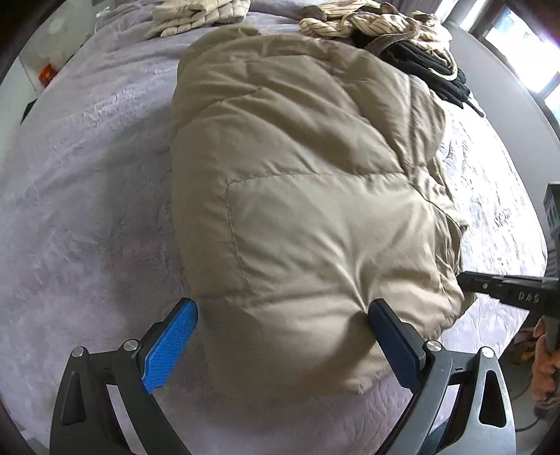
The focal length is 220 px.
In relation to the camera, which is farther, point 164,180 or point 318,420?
point 164,180

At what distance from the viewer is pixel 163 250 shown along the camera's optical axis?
0.22 meters

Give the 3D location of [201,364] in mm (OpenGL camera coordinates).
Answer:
(-82, -126, -184)

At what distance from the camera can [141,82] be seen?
31.4 cm

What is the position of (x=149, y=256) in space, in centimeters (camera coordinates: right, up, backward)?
(-15.4, -1.9, -21.8)

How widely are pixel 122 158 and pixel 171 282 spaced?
0.20m

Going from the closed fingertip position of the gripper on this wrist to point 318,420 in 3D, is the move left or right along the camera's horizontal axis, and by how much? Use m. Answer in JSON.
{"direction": "right", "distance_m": 0.039}

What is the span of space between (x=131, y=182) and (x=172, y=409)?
0.919 feet

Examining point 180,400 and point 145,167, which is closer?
point 180,400

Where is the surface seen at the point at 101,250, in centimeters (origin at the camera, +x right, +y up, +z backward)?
(-23.3, -1.3, -20.9)

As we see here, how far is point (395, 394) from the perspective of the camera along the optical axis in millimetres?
180

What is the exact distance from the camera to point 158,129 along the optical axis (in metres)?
0.26

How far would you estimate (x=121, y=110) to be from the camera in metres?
0.29

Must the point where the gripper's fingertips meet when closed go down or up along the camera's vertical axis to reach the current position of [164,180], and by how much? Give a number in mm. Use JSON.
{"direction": "up", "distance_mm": 111}

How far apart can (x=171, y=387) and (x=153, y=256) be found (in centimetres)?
14.9

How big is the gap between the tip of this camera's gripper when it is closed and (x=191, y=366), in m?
0.14

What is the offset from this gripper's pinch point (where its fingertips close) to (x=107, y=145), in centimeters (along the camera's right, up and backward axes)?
(-28.8, 19.1, -11.7)

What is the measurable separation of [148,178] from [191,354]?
220 millimetres

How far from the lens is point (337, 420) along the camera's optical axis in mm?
169

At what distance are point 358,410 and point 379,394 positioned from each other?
30 millimetres

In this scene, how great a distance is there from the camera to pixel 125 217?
0.730 feet

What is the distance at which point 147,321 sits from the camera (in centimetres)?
18.6

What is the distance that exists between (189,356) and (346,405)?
176 millimetres

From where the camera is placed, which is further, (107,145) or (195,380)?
(107,145)

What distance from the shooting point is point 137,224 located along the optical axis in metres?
0.22
